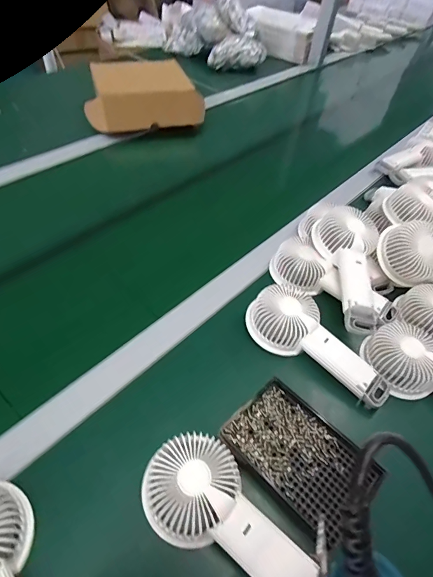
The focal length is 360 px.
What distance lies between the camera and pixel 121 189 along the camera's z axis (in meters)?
0.783

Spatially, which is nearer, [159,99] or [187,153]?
[159,99]

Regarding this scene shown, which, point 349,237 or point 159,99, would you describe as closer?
point 349,237

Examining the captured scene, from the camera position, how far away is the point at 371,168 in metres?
0.722

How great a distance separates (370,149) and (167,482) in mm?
1393

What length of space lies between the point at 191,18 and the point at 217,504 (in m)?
1.173

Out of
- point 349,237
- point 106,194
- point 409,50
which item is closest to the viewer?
point 349,237

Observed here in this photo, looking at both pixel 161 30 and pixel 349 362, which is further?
pixel 161 30

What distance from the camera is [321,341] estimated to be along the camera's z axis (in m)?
0.417

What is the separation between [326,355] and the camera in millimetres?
408

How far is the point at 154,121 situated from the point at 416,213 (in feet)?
1.756

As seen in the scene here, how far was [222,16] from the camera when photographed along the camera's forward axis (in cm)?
102.3

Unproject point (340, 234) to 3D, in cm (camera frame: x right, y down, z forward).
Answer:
(16.8, -7.3, 47.9)

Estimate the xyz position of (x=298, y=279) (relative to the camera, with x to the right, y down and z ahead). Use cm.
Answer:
(11.4, -1.3, 49.2)

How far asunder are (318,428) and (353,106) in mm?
1880

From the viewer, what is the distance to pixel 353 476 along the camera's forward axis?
1.103 feet

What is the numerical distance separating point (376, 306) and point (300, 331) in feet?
0.374

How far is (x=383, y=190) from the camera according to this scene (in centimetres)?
63.2

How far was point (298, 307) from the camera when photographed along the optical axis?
42.7 centimetres

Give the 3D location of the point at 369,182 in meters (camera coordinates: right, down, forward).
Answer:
(0.310, -0.215, 0.721)

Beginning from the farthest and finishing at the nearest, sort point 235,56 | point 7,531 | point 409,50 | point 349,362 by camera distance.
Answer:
point 409,50
point 235,56
point 349,362
point 7,531

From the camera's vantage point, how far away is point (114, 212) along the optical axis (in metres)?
0.791

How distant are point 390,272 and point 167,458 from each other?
37.1 cm
